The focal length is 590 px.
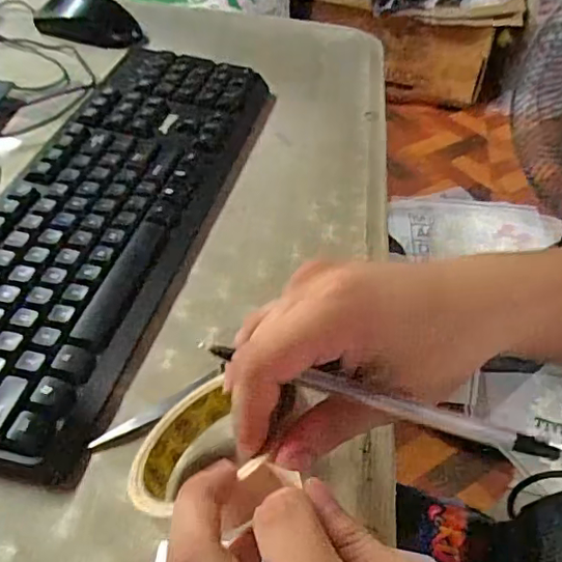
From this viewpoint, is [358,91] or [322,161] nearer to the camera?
[322,161]

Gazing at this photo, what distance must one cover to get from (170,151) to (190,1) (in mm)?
618

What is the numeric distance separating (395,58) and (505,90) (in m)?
0.494

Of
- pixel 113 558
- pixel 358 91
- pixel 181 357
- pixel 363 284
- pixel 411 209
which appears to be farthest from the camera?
pixel 411 209

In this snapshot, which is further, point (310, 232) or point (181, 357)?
point (310, 232)

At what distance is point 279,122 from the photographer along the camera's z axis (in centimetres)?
57.4

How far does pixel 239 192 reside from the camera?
0.501 m

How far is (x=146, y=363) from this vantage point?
1.169 ft

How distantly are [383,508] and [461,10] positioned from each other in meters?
2.271

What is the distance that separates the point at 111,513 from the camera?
0.915 feet

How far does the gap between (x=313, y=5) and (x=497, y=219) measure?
99.9 centimetres

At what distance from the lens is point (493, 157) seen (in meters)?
2.198

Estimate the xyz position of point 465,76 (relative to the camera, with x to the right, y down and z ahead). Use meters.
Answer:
(0.689, -0.746, 2.393)

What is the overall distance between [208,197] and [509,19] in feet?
6.904

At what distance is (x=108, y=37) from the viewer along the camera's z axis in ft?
2.210

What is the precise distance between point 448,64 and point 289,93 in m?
1.928

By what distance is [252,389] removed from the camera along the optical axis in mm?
216

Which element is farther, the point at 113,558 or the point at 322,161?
the point at 322,161

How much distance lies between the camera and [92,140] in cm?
48.8

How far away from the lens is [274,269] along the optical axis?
432 mm

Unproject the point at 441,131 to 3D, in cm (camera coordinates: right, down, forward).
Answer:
(60.3, -54.6, 237.0)

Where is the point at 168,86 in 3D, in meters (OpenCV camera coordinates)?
(-0.101, -0.169, 0.562)

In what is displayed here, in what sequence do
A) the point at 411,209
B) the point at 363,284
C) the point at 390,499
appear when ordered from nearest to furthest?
the point at 363,284
the point at 390,499
the point at 411,209
